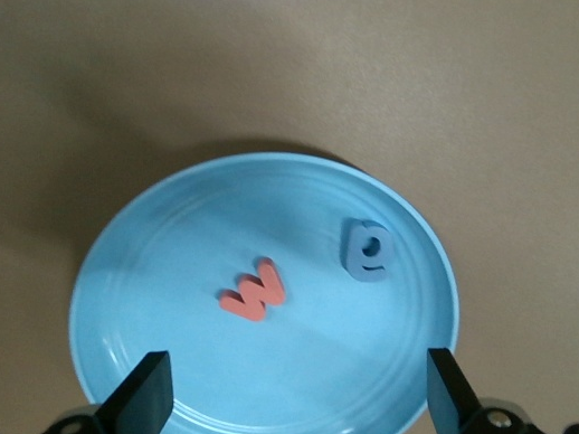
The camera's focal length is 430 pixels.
To reach the small blue letter, which way would the blue plate near x=169, y=239 need to slide across the image, right or left?
right
In the direction the gripper is pointing, would moving 50 mm take the fingertips beyond the small blue letter?
no
